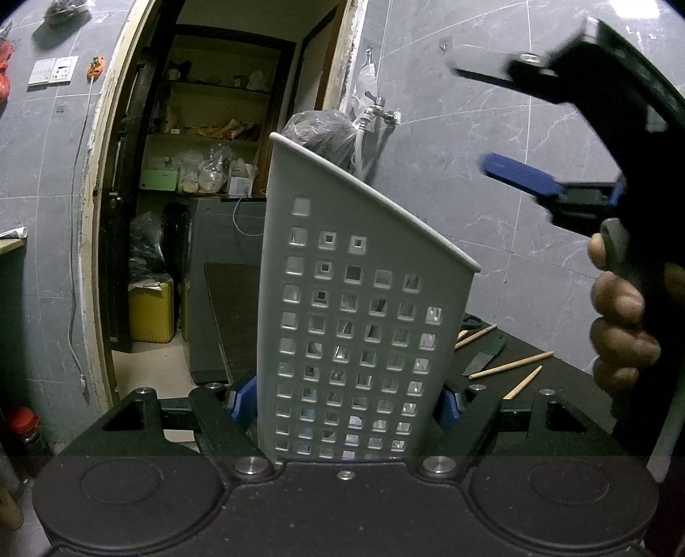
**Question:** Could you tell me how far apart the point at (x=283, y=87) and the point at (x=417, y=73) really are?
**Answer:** ~147 cm.

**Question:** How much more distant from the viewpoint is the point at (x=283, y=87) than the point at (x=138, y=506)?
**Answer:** ~177 cm.

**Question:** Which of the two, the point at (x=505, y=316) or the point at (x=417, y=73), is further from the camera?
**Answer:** The point at (x=417, y=73).

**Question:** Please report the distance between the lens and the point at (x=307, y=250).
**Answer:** ~10 cm.

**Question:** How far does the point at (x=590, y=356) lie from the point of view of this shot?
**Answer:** ~39 cm.

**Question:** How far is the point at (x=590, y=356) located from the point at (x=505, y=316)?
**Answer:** ~19 cm.

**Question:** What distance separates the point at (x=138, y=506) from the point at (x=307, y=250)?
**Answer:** ~9 cm.

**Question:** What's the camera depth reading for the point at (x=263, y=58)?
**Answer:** ~177 cm.

